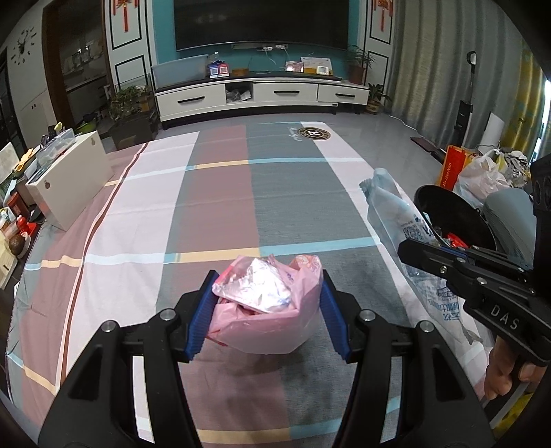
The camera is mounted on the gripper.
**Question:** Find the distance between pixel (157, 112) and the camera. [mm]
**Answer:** around 1468 mm

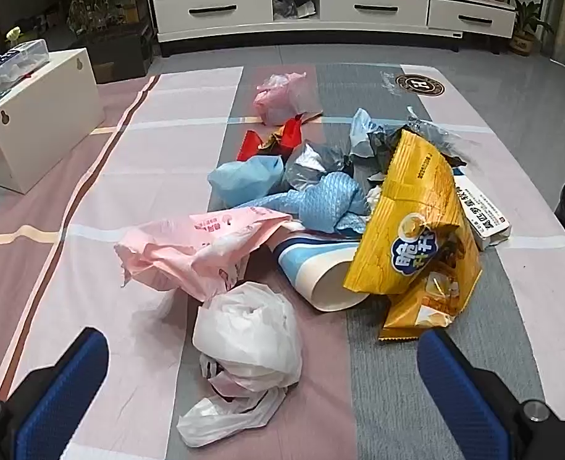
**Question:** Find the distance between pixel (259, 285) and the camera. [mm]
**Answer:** around 238 mm

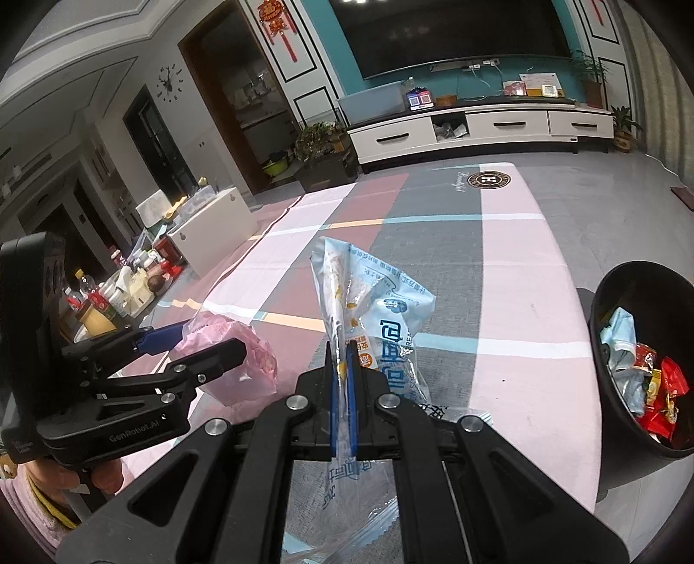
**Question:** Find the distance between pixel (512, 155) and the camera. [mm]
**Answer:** around 1356 mm

